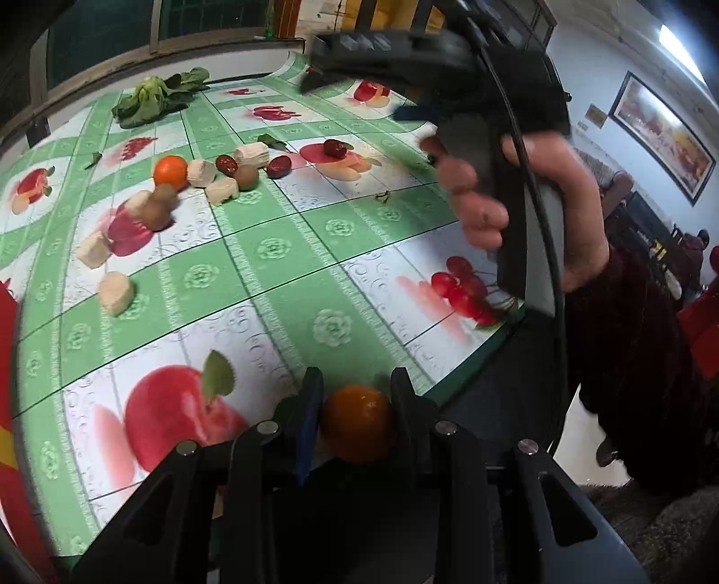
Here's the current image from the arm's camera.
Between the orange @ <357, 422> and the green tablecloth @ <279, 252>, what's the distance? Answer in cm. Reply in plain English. That's roughly 11.8 cm.
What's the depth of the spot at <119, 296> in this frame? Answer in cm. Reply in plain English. 11.6 cm.
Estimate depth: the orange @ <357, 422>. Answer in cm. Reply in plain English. Estimated at 10.0 cm.
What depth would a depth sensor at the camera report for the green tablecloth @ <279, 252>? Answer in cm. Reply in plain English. Somewhere near 17.2 cm.
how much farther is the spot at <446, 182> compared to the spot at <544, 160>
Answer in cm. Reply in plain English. The gap is 3.9 cm.
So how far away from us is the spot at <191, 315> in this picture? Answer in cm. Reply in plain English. It's roughly 13.4 cm from the lens.
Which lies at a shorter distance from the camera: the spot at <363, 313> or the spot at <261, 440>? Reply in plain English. I'd say the spot at <261, 440>.
